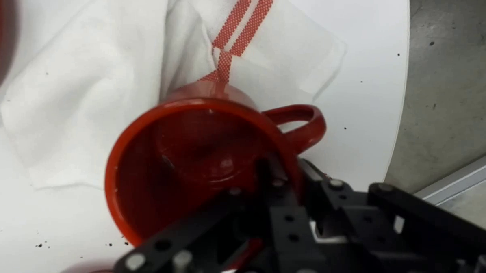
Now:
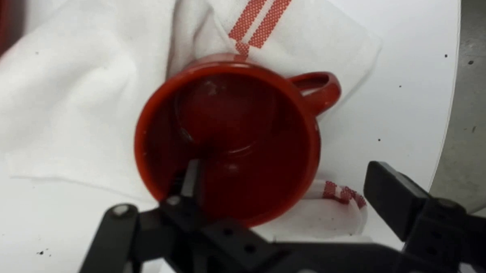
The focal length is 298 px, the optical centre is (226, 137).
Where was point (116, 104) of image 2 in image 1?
[114, 107]
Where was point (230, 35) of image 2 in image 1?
[215, 42]
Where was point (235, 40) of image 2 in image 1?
[219, 47]
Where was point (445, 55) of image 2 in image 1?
[398, 54]
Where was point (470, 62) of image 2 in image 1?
[431, 43]
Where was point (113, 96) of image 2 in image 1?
[111, 100]
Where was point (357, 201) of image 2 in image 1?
hidden
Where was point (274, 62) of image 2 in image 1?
[254, 65]
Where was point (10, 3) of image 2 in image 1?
[3, 13]
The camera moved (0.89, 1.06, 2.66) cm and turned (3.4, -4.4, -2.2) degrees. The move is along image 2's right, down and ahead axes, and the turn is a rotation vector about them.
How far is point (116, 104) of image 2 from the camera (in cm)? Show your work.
Match in image 1: (114, 107)
Lens distortion: small
Corrected for the turn = (114, 107) rotated by (-3.4, 4.4, 2.2) degrees = (141, 122)
Parallax in x = 141 - 116 = 25 px
Pixels from centre = 141 - 226 = -85 px
Depth = (focal length · move right - pixels from centre · move ahead) / parallax = (298 · 0.89 - (-85) · 2.66) / 25 = (265.22 - (-226.1)) / 25 = 491.32 / 25 = 19.7 cm
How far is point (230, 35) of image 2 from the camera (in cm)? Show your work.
Match in image 1: (215, 42)
Lens distortion: small
Corrected for the turn = (215, 42) rotated by (-3.4, 4.4, 2.2) degrees = (241, 61)
Parallax in y = 61 - 35 = 26 px
Pixels from centre = 61 - 137 = -76 px
Depth = (focal length · move down - pixels from centre · move ahead) / parallax = (298 · 1.06 - (-76) · 2.66) / 26 = (315.88 - (-202.16)) / 26 = 518.04 / 26 = 19.9 cm
